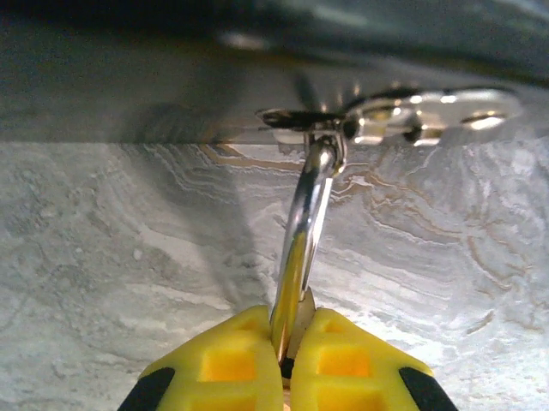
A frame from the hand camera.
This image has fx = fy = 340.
### Compare the depth of pixel (252,238) and the padlock located at (300,231); which is closer to the camera?
The padlock located at (300,231)

### Camera distance of pixel (230,305)? Give it in cm.
11.1 centimeters

### Could you estimate how far pixel (5,155) is from the camera? Give it in cm.
8.0 centimeters

### How far back from the lens is pixel (499,362)? Give it in cm.
19.1 centimeters

### what is distance of pixel (24,192) to the camera
Give it in cm.
8.3 centimeters

### Where along the depth axis is pixel (357,286), counting from the camera? Give it in cm.
13.6 centimeters

